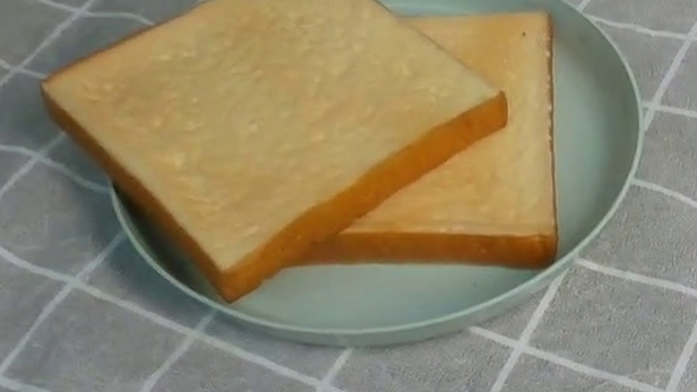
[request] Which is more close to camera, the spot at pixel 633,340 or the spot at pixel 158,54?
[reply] the spot at pixel 633,340
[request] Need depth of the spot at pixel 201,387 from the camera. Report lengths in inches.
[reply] 14.7 in
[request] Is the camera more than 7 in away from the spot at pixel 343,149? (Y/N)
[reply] Y
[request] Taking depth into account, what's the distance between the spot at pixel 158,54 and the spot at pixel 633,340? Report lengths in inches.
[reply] 7.5 in
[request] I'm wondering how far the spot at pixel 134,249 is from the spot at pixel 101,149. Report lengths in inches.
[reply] 1.5 in
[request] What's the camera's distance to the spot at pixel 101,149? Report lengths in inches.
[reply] 15.7 in
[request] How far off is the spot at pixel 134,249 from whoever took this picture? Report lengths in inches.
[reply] 16.3 in
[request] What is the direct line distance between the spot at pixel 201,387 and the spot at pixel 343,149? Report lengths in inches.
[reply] 3.4 in
